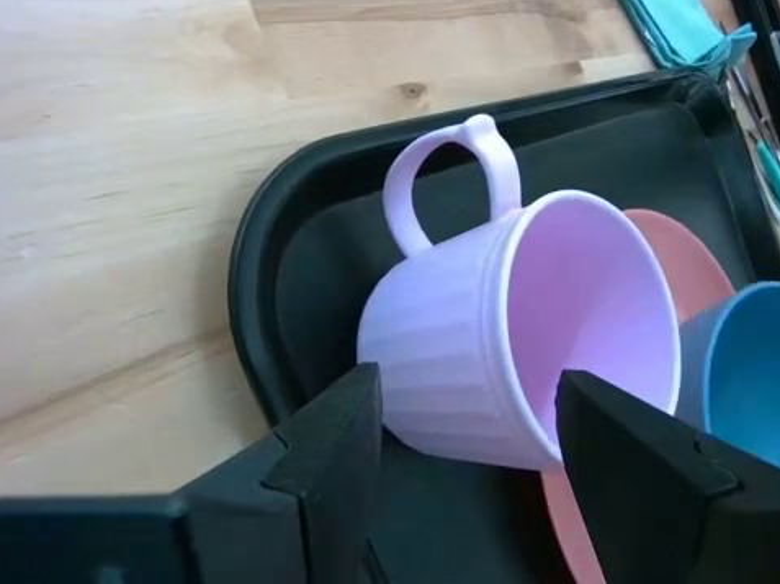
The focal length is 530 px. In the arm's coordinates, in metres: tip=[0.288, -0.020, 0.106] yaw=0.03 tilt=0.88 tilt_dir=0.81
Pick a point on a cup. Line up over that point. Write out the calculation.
Cup: pixel (466, 345)
Where the gripper would land: (282, 397)
Error right in the image ≈ 0.021 m
Error up in the image ≈ 0.012 m
Image right, in the arm's axes = (cos(yaw), sin(yaw)) = (cos(0.03), sin(0.03)) = (1.000, 0.030)
Image up, in the arm's axes = (-sin(yaw), cos(yaw)) = (-0.030, 1.000)
Move = error right × image right + error up × image up = 0.021 × (1.000, 0.030) + 0.012 × (-0.030, 1.000) = (0.021, 0.013) m
Target = tip + move = (0.288, -0.020) + (0.021, 0.013) = (0.309, -0.007) m
Distance to move = √(0.021² + 0.013²) = 0.025 m
Lined up before the move (within 0.02 m)? 0.025 ≥ 0.02, so no
